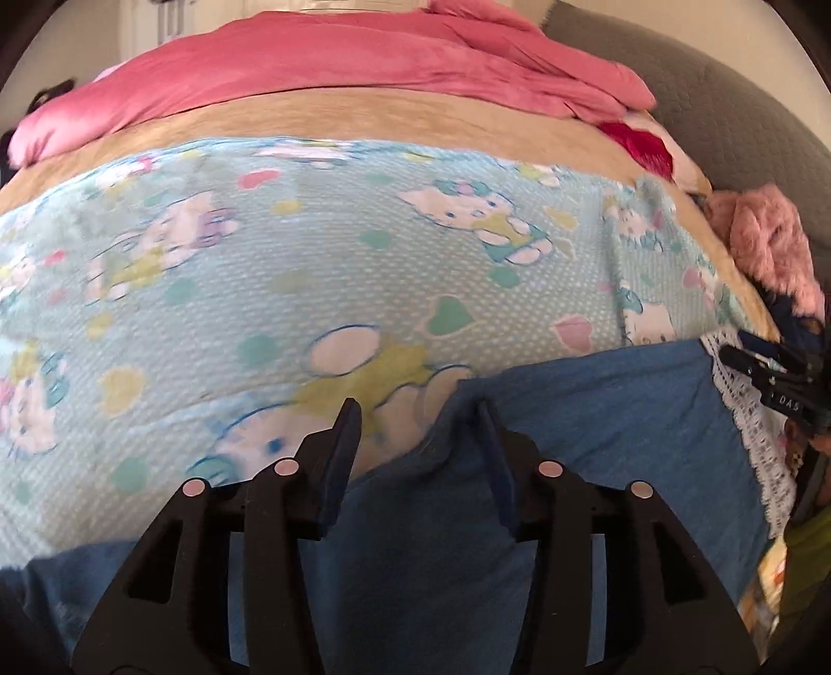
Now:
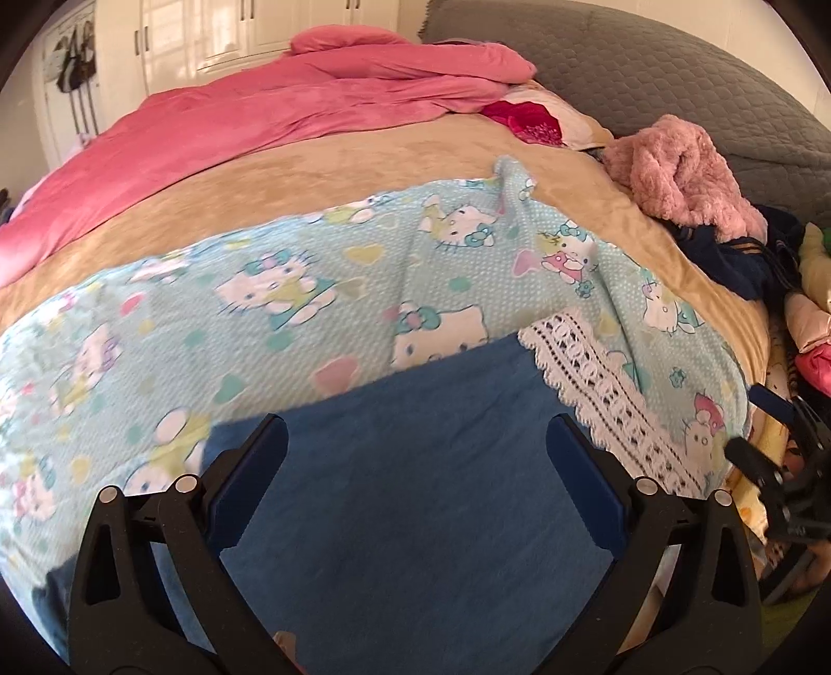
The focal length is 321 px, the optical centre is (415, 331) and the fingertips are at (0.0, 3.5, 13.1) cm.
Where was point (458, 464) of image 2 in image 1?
[688, 445]
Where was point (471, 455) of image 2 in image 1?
[693, 438]
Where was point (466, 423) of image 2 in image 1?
[685, 409]
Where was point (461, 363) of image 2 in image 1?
[677, 352]
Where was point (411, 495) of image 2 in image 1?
[666, 474]
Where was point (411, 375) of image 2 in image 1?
[648, 352]
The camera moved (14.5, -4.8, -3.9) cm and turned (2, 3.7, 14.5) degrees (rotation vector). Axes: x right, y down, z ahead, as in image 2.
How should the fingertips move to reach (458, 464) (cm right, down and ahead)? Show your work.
Same point in image 1: (688, 445)
Lens distortion: too large to triangulate
Depth ≈ 18.1 cm
Right of the camera ≈ 2.7 cm
Down from the camera ≈ 8.0 cm
Offset = (right, down, depth) - fingertips = (2.7, 8.0, 18.1) - (0.0, 3.5, 13.1) = (2.7, 4.5, 5.0) cm
Between the fingers? no
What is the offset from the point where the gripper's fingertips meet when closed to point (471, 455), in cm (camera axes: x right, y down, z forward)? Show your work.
Same point in image 1: (693, 438)
Lens distortion: too large to triangulate
Depth ≈ 18.6 cm
Right of the camera ≈ 3.5 cm
Down from the camera ≈ 7.6 cm
Offset = (right, down, depth) - fingertips = (3.5, 7.6, 18.6) - (0.0, 3.5, 13.1) = (3.5, 4.1, 5.5) cm
Between the fingers? no
